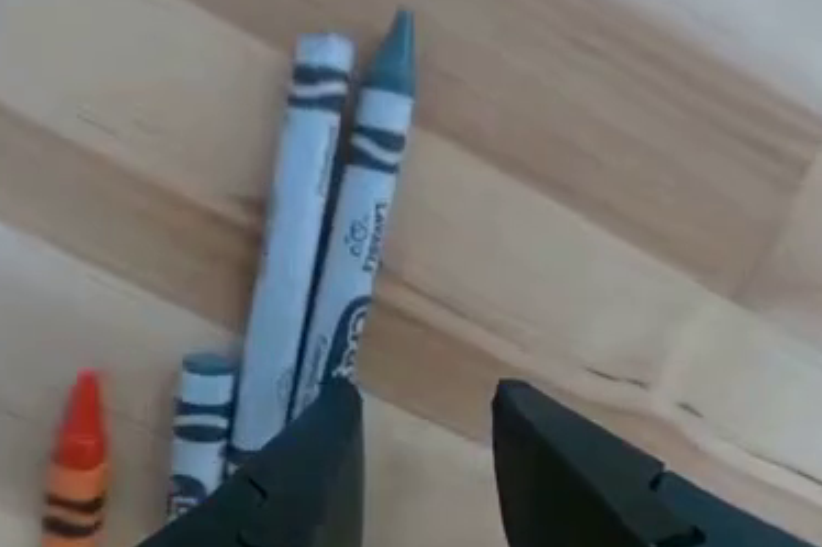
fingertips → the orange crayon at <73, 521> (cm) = 6.1
